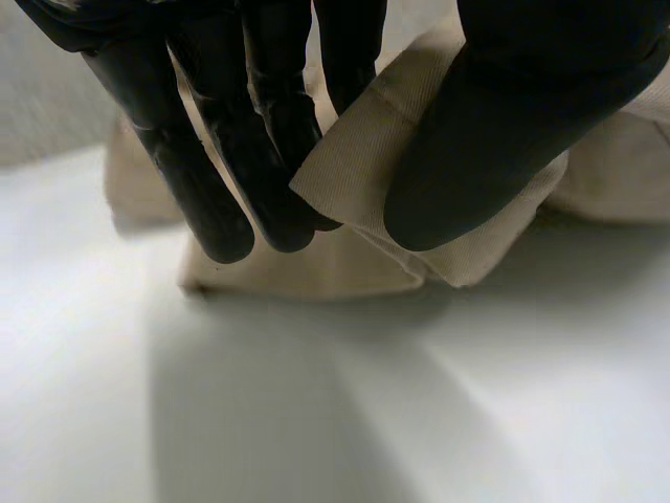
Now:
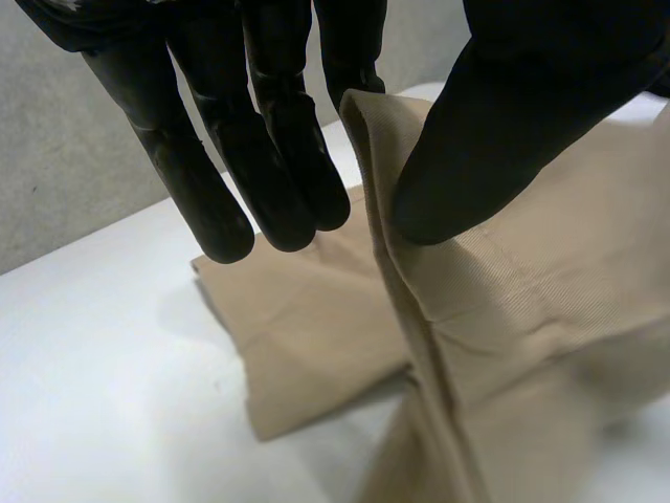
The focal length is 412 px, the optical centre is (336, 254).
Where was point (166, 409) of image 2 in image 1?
[181, 319]
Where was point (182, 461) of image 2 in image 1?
[185, 386]
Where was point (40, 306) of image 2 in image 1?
[76, 191]
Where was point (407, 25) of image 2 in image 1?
out of view
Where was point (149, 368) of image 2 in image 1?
[172, 270]
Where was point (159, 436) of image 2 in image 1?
[164, 349]
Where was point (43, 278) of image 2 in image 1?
[88, 166]
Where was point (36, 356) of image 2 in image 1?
[55, 238]
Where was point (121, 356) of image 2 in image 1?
[145, 253]
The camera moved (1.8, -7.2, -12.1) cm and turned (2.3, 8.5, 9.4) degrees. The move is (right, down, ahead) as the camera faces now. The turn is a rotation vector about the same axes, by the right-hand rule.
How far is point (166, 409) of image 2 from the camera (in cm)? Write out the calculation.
Match in image 1: (181, 319)
Lens distortion: small
With the camera's turn undone = (181, 319) rotated by (-2.3, -8.5, -9.4) degrees = (121, 373)
Disparity in x = 121 - 166 = -45 px
Pixels from centre = 121 - 336 = -215 px
Depth = (focal length · move right - pixels from centre · move ahead) / disparity = (412 · 1.8 - (-215) · (-12.1)) / (-45) = (741.6 - 2601.5) / (-45) = -1859.9 / (-45) = 41.3 cm
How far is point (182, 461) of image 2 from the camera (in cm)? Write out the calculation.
Match in image 1: (185, 386)
Lens distortion: small
With the camera's turn undone = (185, 386) rotated by (-2.3, -8.5, -9.4) degrees = (136, 444)
Disparity in x = 136 - 182 = -46 px
Pixels from centre = 136 - 336 = -200 px
Depth = (focal length · move right - pixels from centre · move ahead) / disparity = (412 · 1.8 - (-200) · (-12.1)) / (-46) = (741.6 - 2420) / (-46) = -1678.4 / (-46) = 36.5 cm
